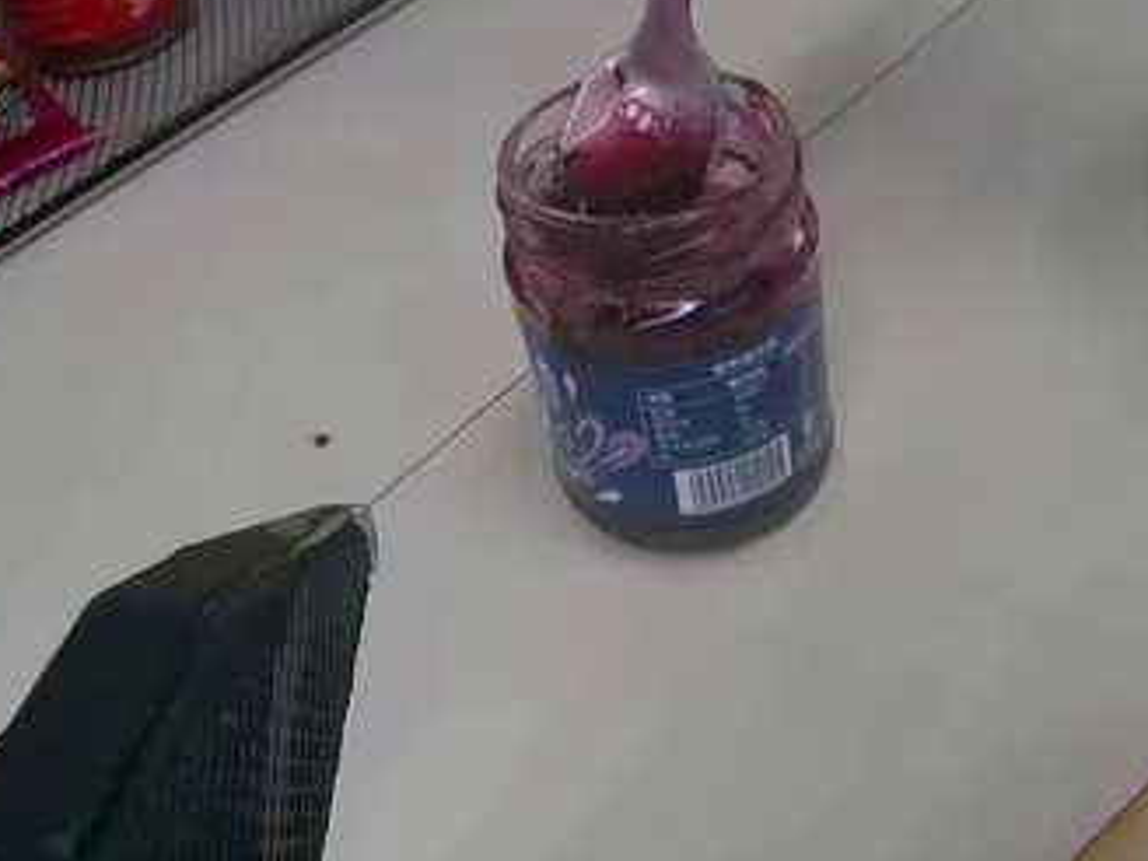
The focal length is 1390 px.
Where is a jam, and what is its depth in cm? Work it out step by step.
Position in the image: (670, 316)
Edge pixels: (523, 328), (816, 303)
Apparent size = √((816 - 523)² + (328 - 303)²) = 294 px
Actual size ≈ 5.1 cm
Distance from the camera = focal length · actual size / apparent size = 1390 · 5.1 / 294 = 24.1 cm
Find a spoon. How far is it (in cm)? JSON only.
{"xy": [645, 113], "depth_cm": 23.4}
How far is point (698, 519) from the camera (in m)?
0.262
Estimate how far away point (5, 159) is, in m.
0.386
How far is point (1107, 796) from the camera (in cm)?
22.5
